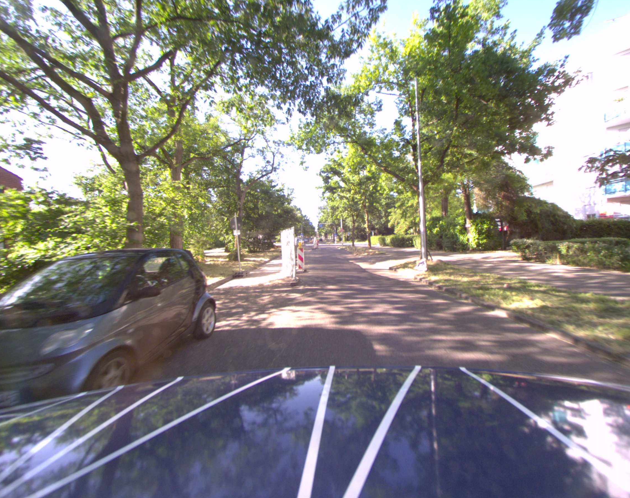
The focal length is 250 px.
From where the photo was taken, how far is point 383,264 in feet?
48.9

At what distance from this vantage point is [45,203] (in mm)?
6494

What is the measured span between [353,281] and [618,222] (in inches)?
767

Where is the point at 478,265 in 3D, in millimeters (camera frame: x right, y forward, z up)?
(8070, 11934, -807)

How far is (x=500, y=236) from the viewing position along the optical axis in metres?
16.2

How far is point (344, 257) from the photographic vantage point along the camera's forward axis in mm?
22470

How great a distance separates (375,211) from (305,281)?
30846 millimetres

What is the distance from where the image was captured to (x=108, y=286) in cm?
392

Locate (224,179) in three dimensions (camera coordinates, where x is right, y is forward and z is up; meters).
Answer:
(-7.91, 22.93, 6.15)

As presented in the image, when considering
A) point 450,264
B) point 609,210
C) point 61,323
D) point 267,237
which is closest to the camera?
point 61,323

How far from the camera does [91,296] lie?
3994 millimetres

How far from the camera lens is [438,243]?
20.6 metres

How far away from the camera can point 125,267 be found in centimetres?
331

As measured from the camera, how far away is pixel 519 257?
39.6ft

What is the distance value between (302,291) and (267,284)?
2.17 m

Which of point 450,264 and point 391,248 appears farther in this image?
point 391,248

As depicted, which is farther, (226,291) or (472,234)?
(472,234)

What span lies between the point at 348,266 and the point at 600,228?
1689cm

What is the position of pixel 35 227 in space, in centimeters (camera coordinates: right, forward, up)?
(-613, 605, 50)

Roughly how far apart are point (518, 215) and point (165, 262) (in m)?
18.7

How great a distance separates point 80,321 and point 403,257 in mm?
17675

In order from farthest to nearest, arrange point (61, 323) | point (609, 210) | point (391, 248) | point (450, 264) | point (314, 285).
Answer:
point (391, 248) > point (609, 210) > point (450, 264) > point (314, 285) > point (61, 323)

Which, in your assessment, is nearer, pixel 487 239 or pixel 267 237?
pixel 487 239
